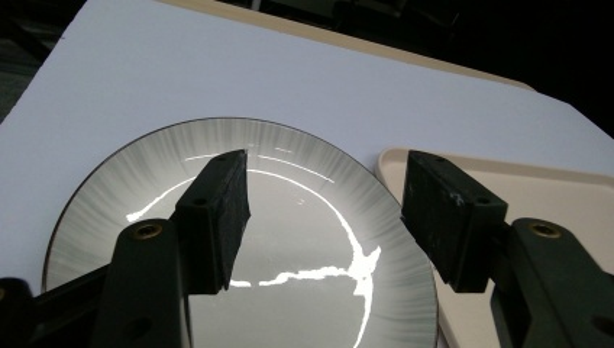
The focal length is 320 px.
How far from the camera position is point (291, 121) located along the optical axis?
27.8cm

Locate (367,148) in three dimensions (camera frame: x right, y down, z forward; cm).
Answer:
(5.4, -2.3, 28.6)

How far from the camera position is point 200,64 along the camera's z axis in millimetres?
291

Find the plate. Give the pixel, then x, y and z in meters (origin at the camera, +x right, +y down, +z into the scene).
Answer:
(290, 218), at (-0.011, 0.028, 0.201)

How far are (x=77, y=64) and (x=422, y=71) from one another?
41.6cm

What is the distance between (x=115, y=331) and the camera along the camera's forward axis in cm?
4.8

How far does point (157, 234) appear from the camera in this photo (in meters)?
0.071

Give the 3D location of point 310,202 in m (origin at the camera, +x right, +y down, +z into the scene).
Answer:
(0.002, 0.019, 0.213)

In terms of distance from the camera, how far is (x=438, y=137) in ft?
1.126

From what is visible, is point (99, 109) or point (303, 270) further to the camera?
point (99, 109)

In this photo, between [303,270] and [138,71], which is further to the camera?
[138,71]

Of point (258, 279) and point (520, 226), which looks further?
point (258, 279)

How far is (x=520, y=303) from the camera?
0.069 meters

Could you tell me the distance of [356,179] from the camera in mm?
215

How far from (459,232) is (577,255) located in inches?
0.91

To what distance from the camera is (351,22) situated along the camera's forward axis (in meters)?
1.203

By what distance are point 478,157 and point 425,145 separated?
5.3 centimetres
